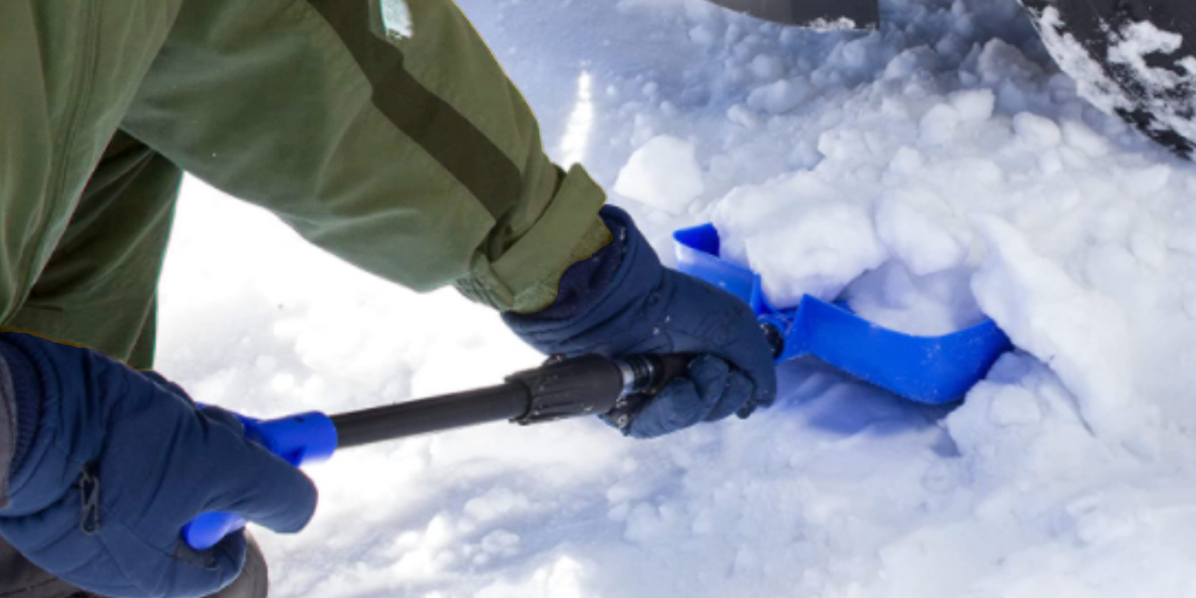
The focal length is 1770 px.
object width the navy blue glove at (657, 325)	12 cm
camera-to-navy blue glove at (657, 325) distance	134 cm
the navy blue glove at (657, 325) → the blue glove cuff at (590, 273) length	9 cm
